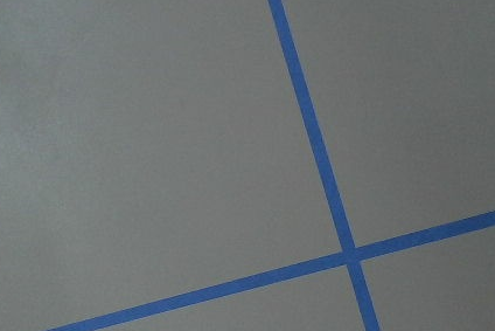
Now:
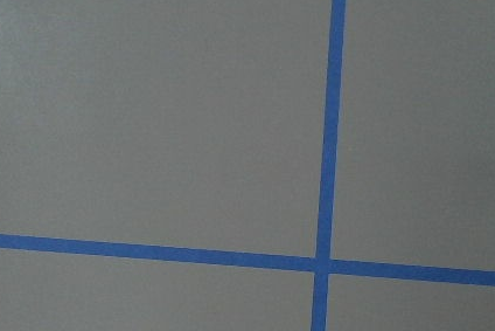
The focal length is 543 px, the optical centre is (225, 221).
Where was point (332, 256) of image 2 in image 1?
[356, 245]
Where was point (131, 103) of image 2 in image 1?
[136, 174]
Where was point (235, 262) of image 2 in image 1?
[272, 280]
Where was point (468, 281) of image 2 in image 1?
[491, 223]
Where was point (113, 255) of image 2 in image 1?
[166, 310]
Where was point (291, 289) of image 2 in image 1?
[330, 286]
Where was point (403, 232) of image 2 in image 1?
[413, 199]
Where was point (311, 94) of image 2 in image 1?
[286, 108]
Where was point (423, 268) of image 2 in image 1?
[444, 226]
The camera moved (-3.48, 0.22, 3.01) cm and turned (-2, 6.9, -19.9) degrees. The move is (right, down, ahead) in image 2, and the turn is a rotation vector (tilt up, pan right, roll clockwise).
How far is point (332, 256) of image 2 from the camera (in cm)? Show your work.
Same point in image 1: (356, 245)
Lens distortion: small
Corrected for the turn = (356, 245) rotated by (2, -6.9, 19.9) degrees = (277, 257)
Disparity in x = 277 - 332 = -55 px
Pixels from centre = 277 - 225 = 52 px
Depth = (focal length * move right - pixels from centre * move ahead) / disparity = (543 * (-3.48) - 52 * 3.01) / (-55) = (-1889.64 - 156.52) / (-55) = -2046.16 / (-55) = 37.2 cm
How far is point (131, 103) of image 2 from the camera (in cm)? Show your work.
Same point in image 1: (136, 174)
Lens distortion: small
Corrected for the turn = (136, 174) rotated by (2, -6.9, 19.9) degrees = (93, 114)
Disparity in x = 93 - 131 = -38 px
Pixels from centre = 93 - 225 = -132 px
Depth = (focal length * move right - pixels from centre * move ahead) / disparity = (543 * (-3.48) - (-132) * 3.01) / (-38) = (-1889.64 - (-397.32)) / (-38) = -1492.32 / (-38) = 39.3 cm
